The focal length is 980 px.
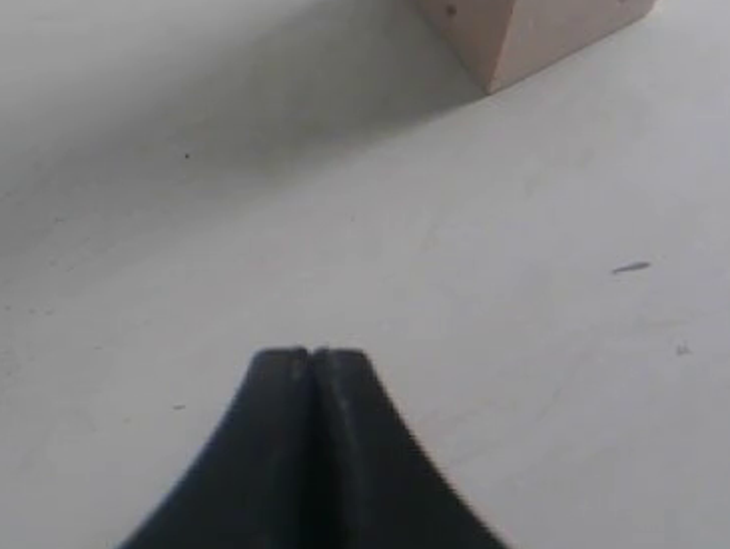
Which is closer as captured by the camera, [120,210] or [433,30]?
[120,210]

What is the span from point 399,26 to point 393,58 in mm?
16

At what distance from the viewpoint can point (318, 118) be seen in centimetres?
37.2

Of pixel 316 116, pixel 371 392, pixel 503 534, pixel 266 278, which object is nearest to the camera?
pixel 371 392

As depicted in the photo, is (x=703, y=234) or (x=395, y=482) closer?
(x=395, y=482)

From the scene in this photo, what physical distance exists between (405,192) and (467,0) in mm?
74

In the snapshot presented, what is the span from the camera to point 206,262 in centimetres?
34.8

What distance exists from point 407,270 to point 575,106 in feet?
0.314

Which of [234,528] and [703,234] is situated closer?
[234,528]

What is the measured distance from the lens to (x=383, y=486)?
88 millimetres

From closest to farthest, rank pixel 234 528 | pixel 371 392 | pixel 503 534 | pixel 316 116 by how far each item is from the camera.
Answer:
pixel 234 528
pixel 371 392
pixel 503 534
pixel 316 116

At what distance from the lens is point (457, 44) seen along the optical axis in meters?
0.378

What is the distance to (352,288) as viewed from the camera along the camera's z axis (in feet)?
1.135

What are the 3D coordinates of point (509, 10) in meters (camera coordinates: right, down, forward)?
(0.049, -0.090, 0.330)

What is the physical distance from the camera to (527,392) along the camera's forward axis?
13.17 inches

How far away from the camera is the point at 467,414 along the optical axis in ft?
1.085

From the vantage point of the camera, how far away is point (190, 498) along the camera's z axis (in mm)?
85

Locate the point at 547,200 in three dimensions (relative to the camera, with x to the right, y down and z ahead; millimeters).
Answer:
(66, -27, 362)

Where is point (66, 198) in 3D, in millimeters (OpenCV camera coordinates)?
(-109, -28, 355)

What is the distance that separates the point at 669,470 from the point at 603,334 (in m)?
0.046

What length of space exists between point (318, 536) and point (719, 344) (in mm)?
267

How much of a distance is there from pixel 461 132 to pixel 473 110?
11 mm

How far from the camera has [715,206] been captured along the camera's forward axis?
1.194 feet
